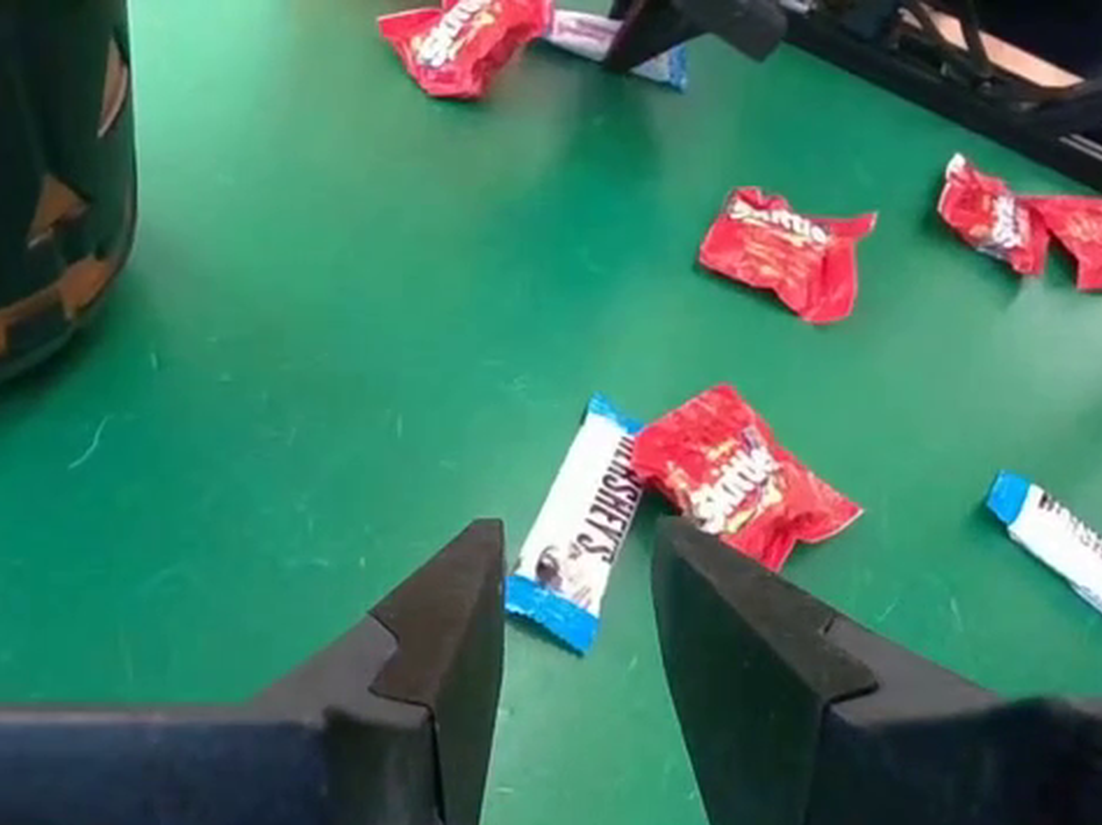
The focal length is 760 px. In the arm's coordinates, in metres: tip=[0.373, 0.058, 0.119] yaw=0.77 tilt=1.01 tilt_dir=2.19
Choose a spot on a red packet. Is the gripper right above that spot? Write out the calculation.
Red packet: at (742, 489)
Spot straight below the gripper: (449, 758)
Error right in the picture ≈ 0.096 m
Error up in the picture ≈ 0.091 m
Picture right, in the arm's axes = (cos(yaw), sin(yaw)) = (cos(0.77), sin(0.77)) = (0.718, 0.696)
Picture up, in the arm's axes = (-sin(yaw), cos(yaw)) = (-0.696, 0.718)
Move = error right × picture right + error up × picture up = 0.096 × (0.718, 0.696) + 0.091 × (-0.696, 0.718) = (0.006, 0.132) m
New position = tip + move = (0.373, 0.058) + (0.006, 0.132) = (0.379, 0.190) m
Distance to move = √(0.006² + 0.132²) = 0.132 m
Lined up (within 0.02 m)? 0.132 ≥ 0.02, so no
